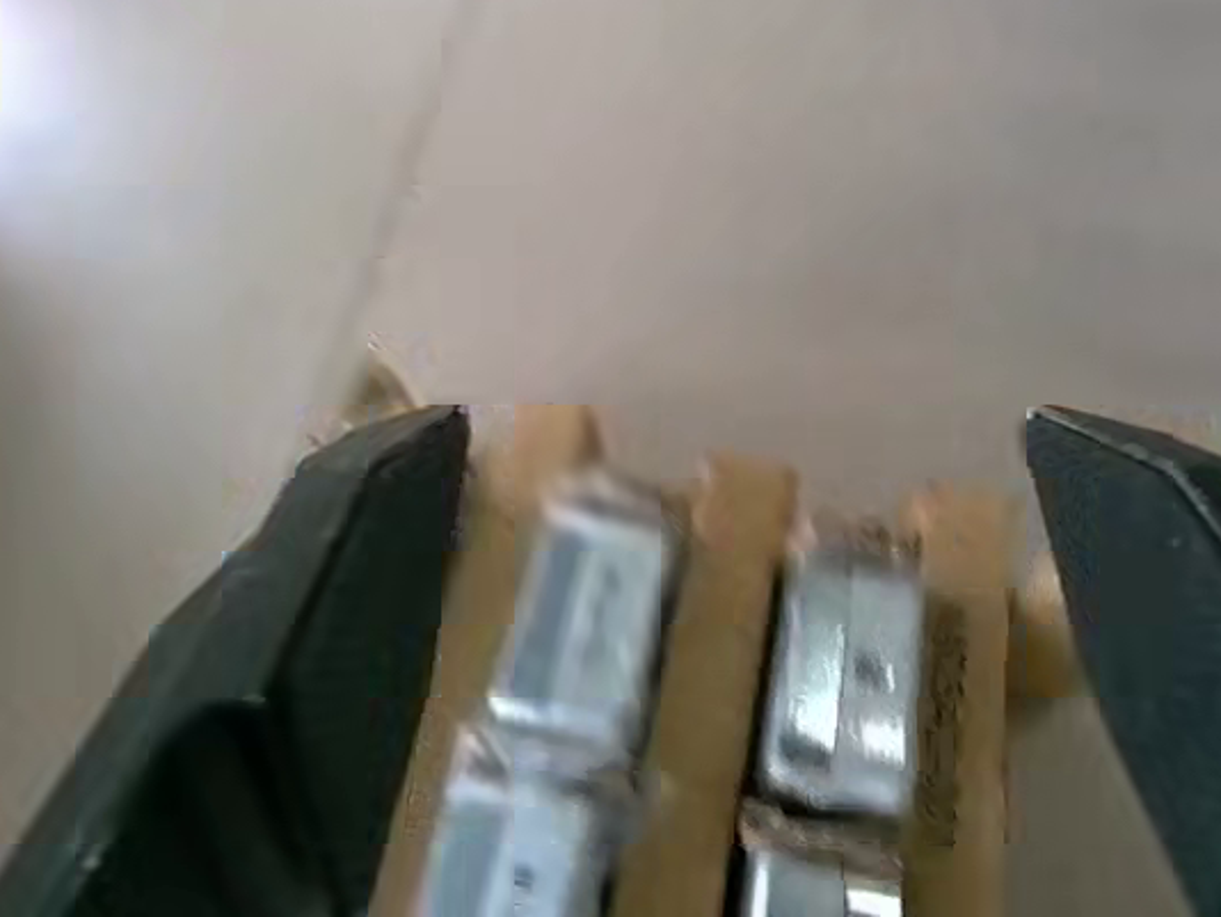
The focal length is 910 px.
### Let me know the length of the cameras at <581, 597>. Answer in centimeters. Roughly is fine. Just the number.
5

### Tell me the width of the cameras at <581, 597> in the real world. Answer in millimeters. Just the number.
24

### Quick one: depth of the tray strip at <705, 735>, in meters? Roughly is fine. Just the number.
0.15

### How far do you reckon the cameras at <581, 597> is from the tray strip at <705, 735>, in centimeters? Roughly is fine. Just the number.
3

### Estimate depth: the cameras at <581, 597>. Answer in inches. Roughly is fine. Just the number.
6

